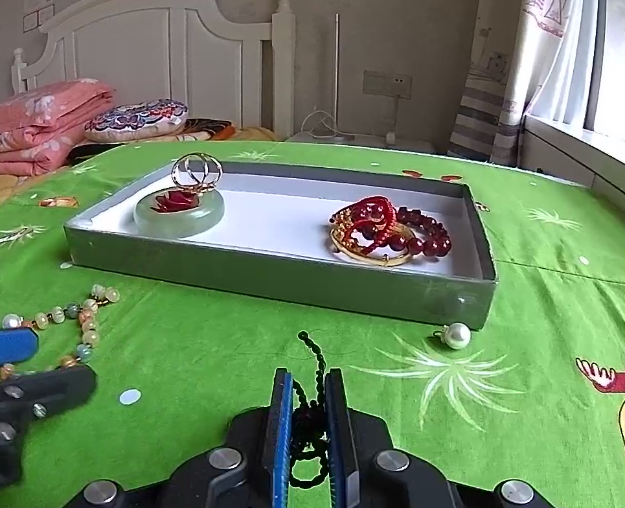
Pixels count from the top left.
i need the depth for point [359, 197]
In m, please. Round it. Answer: around 0.37 m
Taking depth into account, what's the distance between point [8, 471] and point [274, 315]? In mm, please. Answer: around 161 mm
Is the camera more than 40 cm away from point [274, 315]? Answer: nope
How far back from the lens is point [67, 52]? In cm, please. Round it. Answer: around 149 cm
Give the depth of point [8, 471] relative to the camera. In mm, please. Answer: around 93 mm
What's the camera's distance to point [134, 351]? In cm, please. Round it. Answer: around 19 cm
